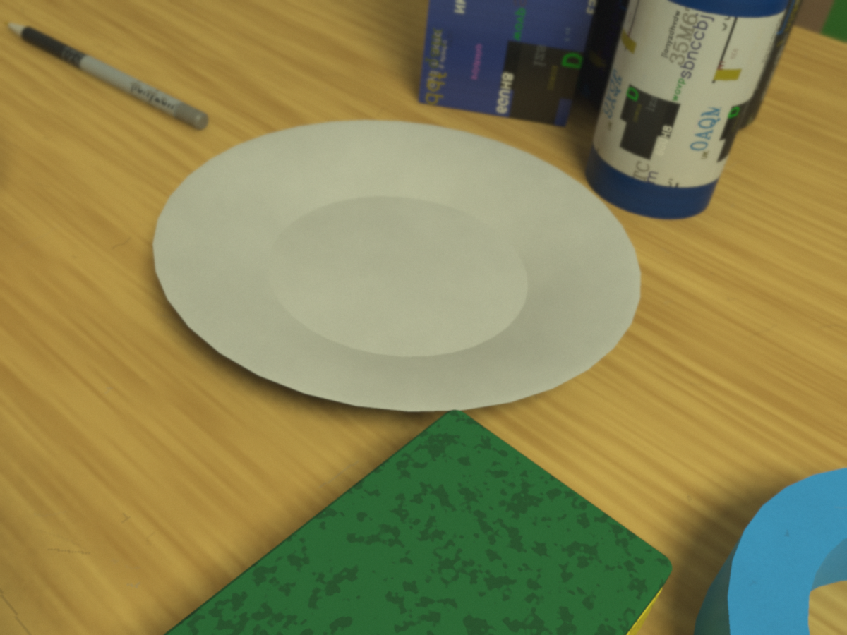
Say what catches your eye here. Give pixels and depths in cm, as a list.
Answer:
- plate [397,265]: 27.1 cm

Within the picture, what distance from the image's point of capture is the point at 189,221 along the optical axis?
10.18 inches

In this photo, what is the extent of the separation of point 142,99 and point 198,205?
0.103 meters

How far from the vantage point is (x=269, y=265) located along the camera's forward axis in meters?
0.264

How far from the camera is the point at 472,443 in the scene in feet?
0.617

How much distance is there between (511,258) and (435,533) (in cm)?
13.3

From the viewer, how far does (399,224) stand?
0.289 metres

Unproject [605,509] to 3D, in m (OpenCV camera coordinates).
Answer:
(0.047, 0.049, 0.209)

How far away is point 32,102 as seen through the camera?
0.336m

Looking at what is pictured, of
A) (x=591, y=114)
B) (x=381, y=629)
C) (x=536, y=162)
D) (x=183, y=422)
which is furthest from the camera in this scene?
(x=591, y=114)

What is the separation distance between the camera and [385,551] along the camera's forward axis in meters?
0.164

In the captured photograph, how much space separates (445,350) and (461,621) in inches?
3.93

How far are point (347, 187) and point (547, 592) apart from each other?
0.180 metres

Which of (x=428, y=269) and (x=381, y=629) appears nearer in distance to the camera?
(x=381, y=629)

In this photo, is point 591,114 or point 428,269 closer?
point 428,269

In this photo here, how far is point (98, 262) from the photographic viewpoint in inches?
10.33

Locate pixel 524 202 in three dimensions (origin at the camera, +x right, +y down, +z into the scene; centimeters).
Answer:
(3.7, -4.2, 29.6)

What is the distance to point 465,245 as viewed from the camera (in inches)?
11.16
